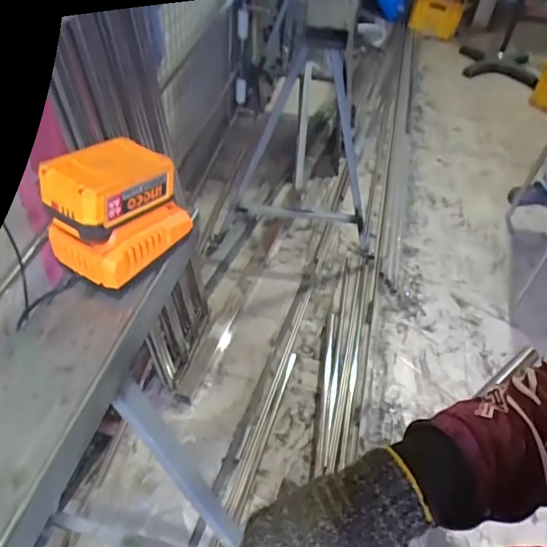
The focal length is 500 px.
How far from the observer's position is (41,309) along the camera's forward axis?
0.49 meters

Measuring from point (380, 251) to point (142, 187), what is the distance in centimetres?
151.5

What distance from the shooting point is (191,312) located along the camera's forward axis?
1519 millimetres

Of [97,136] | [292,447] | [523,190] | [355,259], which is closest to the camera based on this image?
[97,136]

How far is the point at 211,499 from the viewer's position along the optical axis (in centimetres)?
71.8

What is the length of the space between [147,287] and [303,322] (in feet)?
3.85

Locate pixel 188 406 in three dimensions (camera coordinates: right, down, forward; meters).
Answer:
(-0.242, 0.377, 1.406)

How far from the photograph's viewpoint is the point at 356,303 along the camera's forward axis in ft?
5.76

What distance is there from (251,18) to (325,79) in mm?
421

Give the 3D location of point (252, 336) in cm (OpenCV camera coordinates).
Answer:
(-6.8, 20.3, 160.5)

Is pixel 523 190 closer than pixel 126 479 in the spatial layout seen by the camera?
No

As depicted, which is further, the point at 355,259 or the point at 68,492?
the point at 355,259

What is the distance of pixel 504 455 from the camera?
0.31m

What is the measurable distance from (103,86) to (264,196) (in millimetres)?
1335

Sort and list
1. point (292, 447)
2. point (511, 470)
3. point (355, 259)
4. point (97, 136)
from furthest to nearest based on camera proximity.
point (355, 259) > point (292, 447) > point (97, 136) > point (511, 470)

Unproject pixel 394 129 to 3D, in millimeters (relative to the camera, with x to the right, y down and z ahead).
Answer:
(626, -747, 2574)

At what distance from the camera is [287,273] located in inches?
73.15

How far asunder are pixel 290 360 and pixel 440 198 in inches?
48.10

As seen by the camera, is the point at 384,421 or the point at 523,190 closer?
the point at 384,421

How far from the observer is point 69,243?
481 millimetres

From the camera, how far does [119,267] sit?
47.6cm

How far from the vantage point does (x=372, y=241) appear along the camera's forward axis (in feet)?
6.22

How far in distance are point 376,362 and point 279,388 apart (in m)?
0.34
